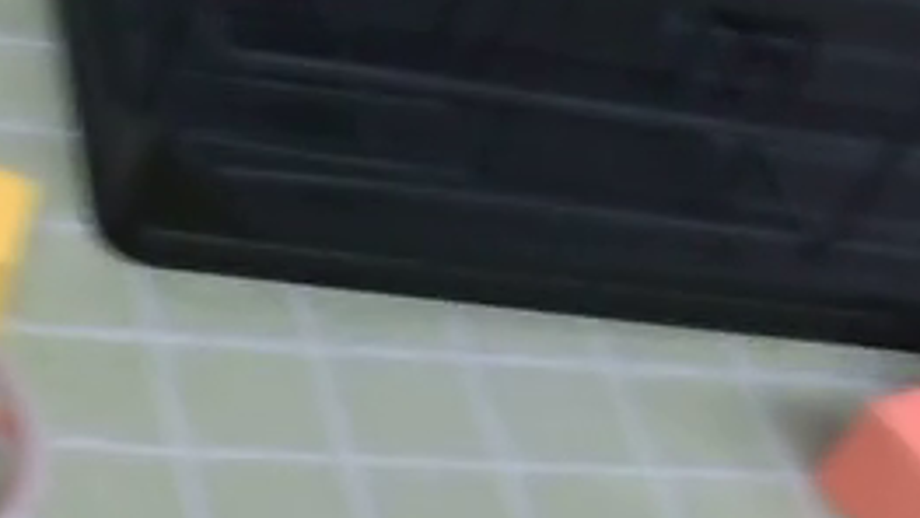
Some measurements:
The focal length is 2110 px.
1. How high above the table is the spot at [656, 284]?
Roughly 1.7 cm.
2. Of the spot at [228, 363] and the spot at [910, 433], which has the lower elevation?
The spot at [228, 363].
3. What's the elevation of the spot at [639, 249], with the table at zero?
Roughly 2.7 cm.
